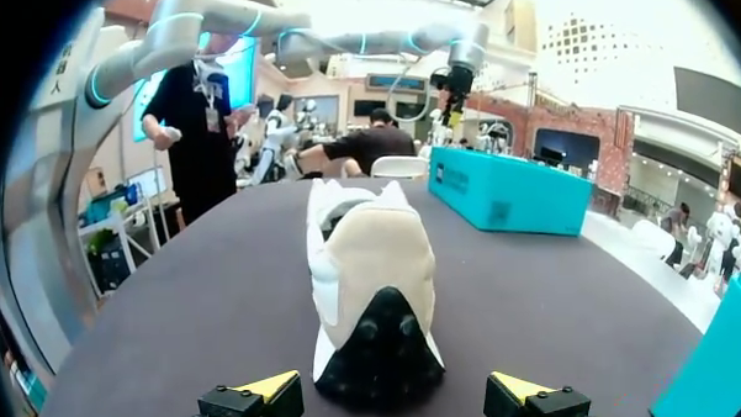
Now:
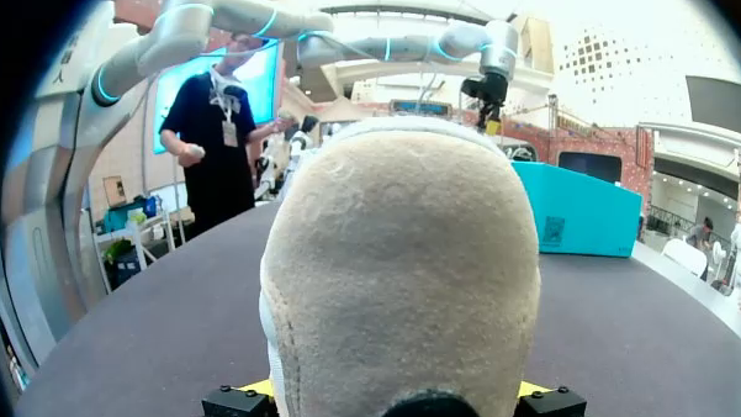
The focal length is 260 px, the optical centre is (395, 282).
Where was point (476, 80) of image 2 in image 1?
[443, 74]
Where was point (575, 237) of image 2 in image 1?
[521, 217]
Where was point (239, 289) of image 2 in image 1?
[246, 267]
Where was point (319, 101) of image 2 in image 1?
[294, 77]
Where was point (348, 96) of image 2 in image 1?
[323, 71]
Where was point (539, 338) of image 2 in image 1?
[466, 296]
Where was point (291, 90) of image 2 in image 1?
[266, 67]
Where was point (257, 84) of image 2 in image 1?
[236, 67]
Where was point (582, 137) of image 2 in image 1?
[560, 116]
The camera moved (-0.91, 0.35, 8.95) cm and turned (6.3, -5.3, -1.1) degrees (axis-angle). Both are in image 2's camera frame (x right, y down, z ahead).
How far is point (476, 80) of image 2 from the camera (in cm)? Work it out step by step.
Same point in image 1: (443, 74)
Lens distortion: too large to triangulate
Estimated depth ≈ 48.9 cm
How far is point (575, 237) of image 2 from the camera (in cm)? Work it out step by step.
Same point in image 1: (521, 217)
Lens distortion: too large to triangulate
Estimated depth ≈ 35.8 cm
